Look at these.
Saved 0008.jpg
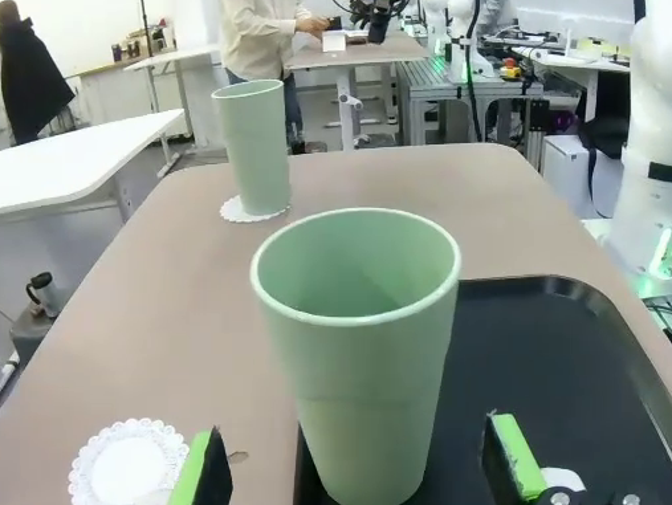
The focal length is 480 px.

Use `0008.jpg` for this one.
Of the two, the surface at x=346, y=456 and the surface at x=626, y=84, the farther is the surface at x=626, y=84.
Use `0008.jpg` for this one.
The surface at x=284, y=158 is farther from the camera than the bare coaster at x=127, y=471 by 11.7 inches.
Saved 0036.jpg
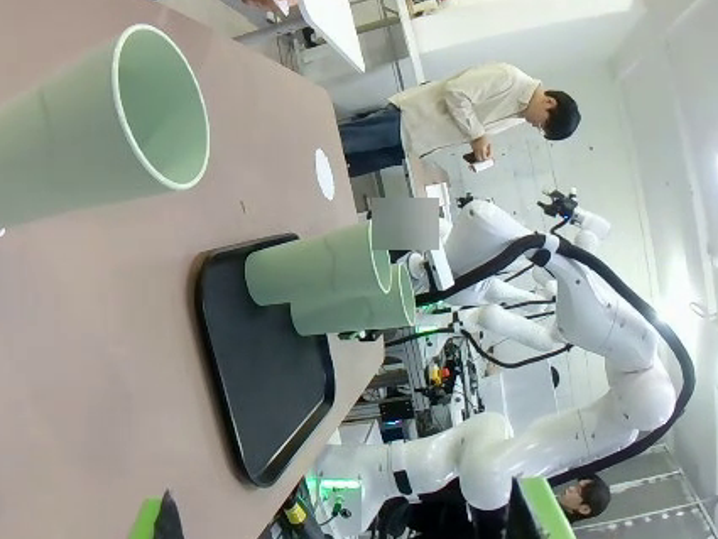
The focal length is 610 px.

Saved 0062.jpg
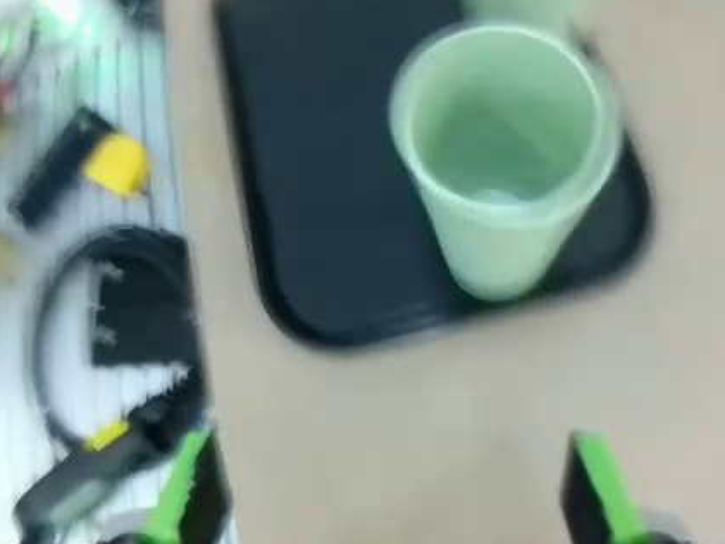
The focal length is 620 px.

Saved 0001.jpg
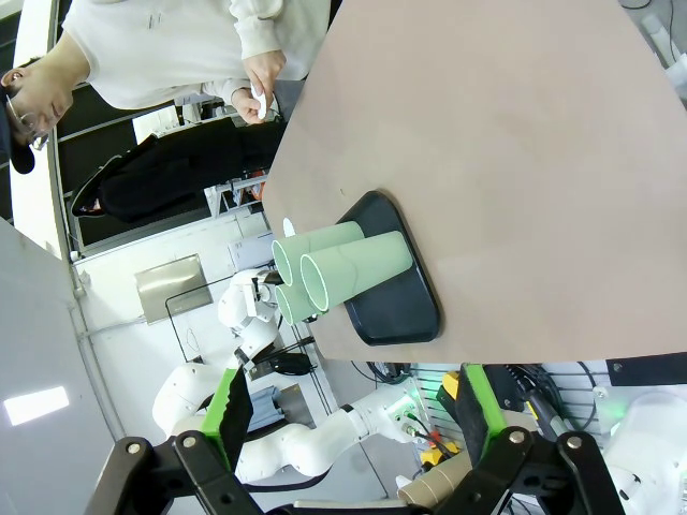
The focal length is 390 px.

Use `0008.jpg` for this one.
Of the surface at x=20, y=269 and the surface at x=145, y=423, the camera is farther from the surface at x=20, y=269.
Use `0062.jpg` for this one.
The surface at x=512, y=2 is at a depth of 12.6 inches.
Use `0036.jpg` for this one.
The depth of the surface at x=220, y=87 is 29.0 inches.
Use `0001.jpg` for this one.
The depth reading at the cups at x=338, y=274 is 21.0 inches.
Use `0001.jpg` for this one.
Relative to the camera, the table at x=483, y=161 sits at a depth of 16.2 inches.
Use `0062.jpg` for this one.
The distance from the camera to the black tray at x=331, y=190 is 16.4 inches.
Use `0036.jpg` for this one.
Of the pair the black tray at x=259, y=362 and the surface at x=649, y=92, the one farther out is the surface at x=649, y=92.
